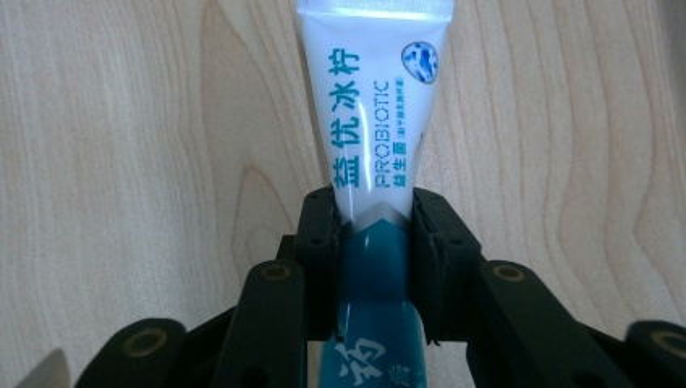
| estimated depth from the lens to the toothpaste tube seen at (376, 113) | 79 mm |
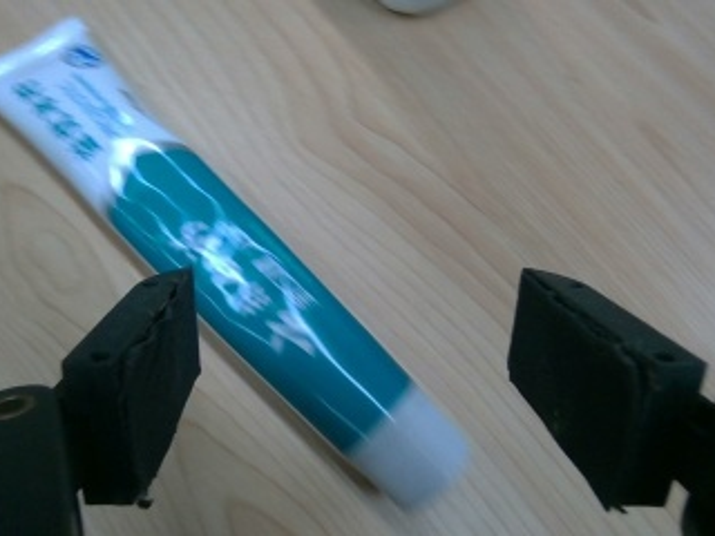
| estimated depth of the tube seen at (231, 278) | 138 mm |
